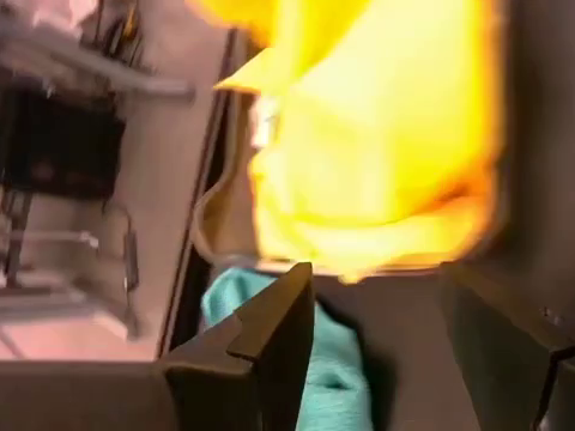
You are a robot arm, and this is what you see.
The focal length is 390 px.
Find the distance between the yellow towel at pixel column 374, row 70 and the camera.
Looks like 15.3 centimeters.
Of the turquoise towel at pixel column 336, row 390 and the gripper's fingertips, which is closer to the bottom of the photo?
The turquoise towel at pixel column 336, row 390 is closer to the bottom edge than the gripper's fingertips.
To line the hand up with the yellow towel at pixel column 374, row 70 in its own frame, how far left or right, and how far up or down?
It's 0.3 centimeters to the right and 5.9 centimeters up in the gripper's frame.
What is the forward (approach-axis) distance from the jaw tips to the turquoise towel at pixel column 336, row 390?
Approx. 9.4 centimeters.
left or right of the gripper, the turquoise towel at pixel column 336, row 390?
For the turquoise towel at pixel column 336, row 390, it's left.
